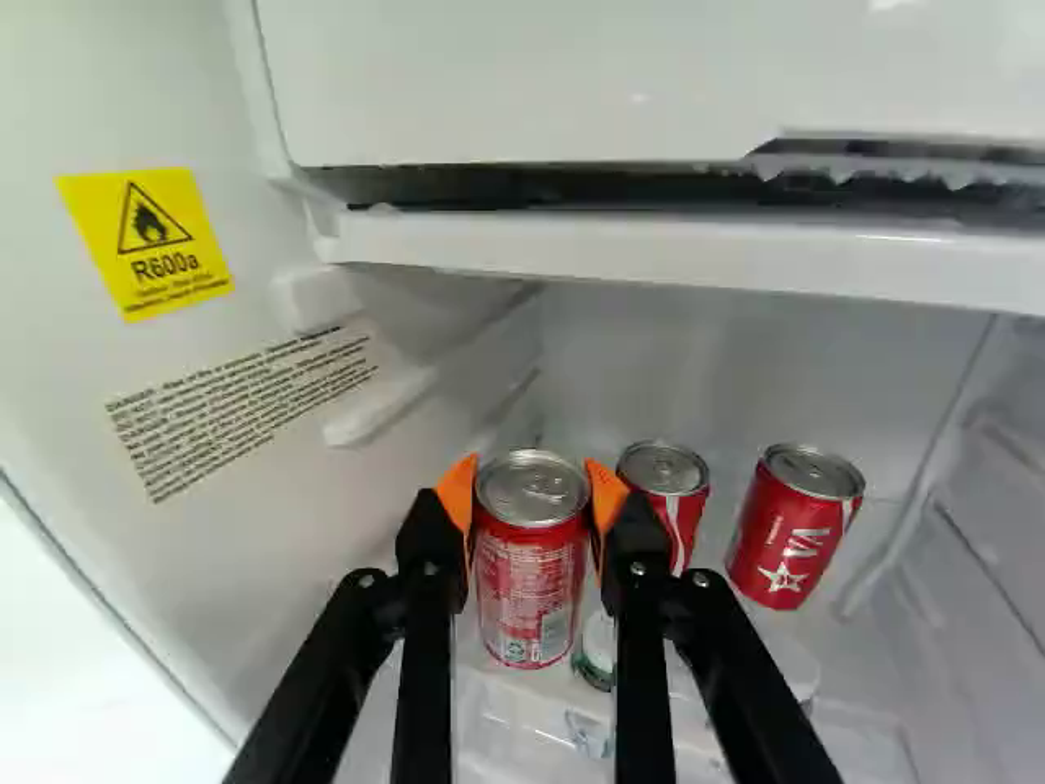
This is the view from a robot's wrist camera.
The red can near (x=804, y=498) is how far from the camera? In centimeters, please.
about 22.6 cm

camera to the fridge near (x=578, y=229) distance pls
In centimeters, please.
about 10.9 cm

